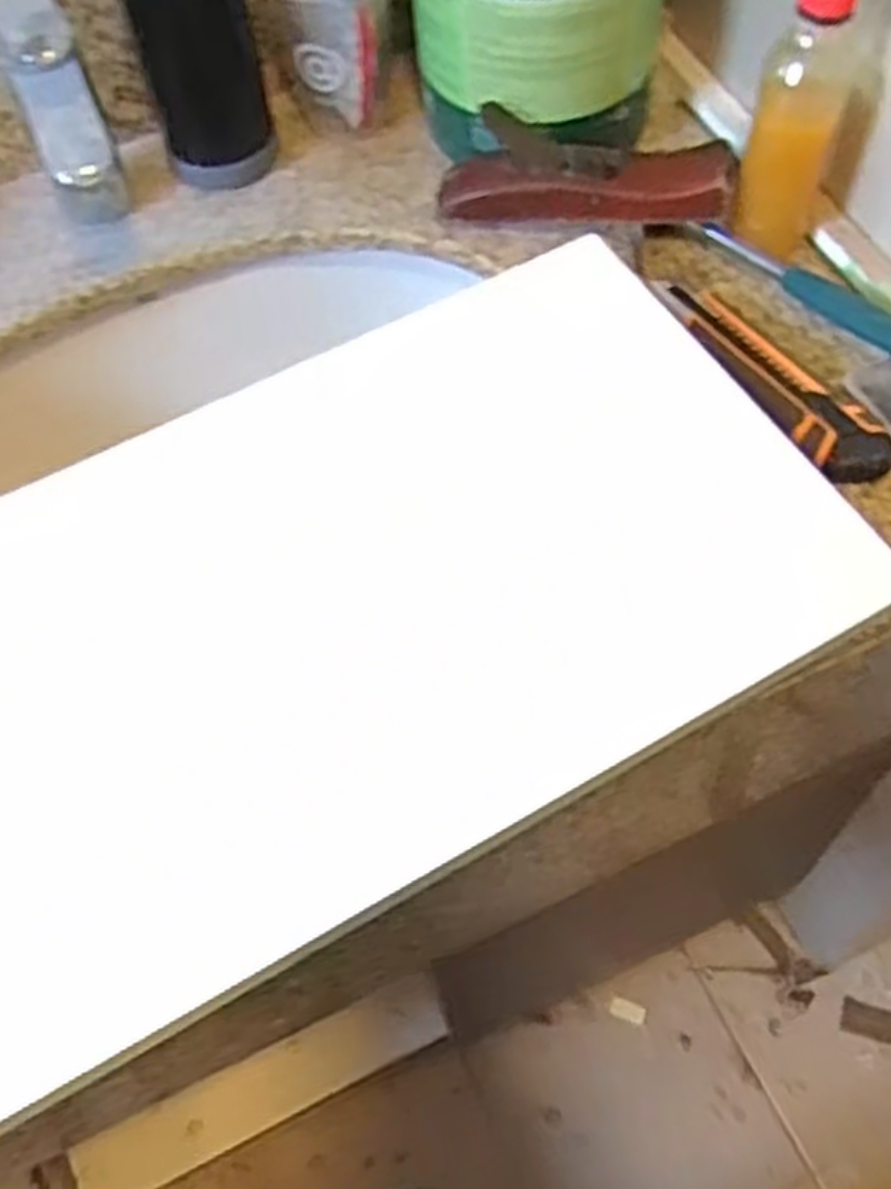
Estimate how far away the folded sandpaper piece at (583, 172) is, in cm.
72.1
